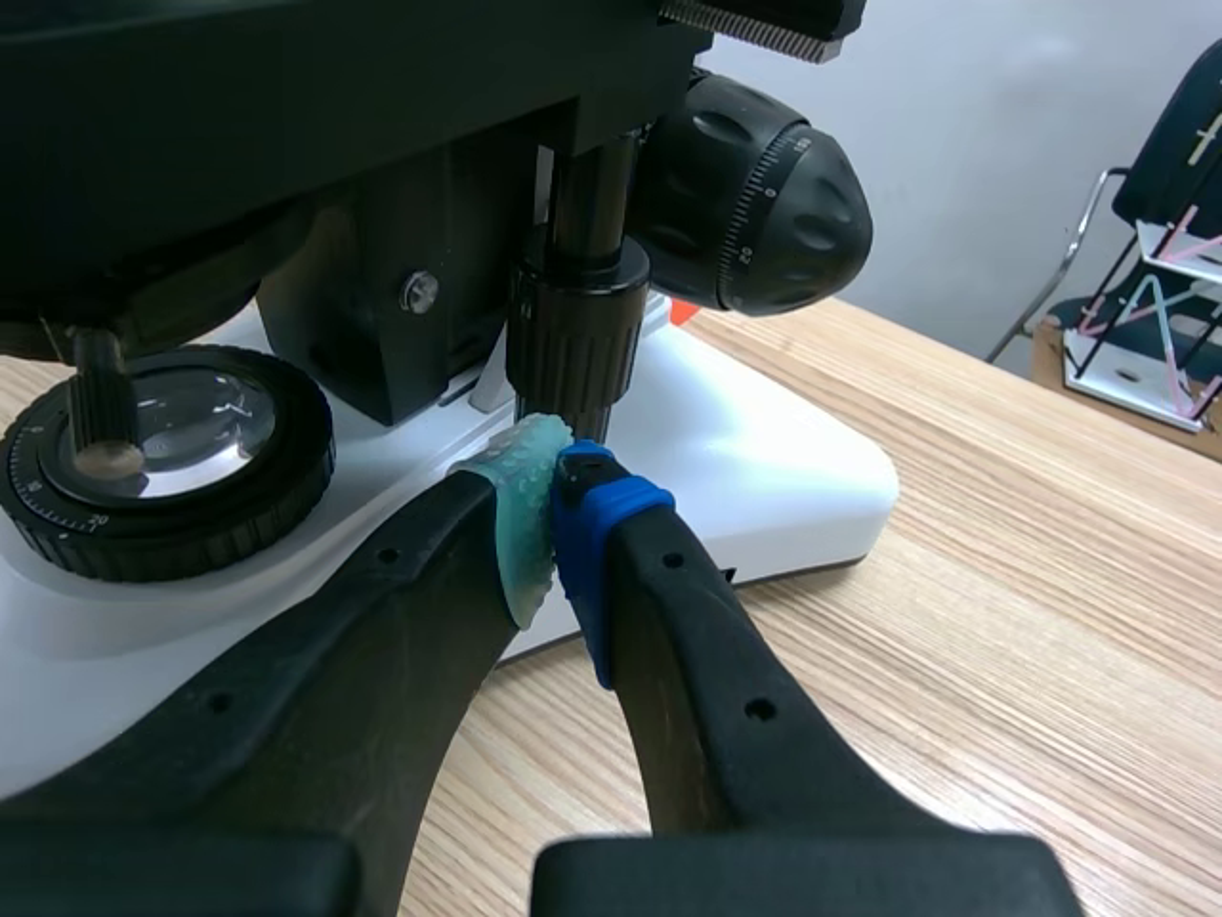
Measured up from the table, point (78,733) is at 2.3 inches.
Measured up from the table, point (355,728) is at 5.1 inches.
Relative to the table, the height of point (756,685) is 5.6 inches.
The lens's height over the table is 8.0 inches.
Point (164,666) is 2.6 inches above the table.
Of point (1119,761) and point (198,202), point (198,202) is higher.
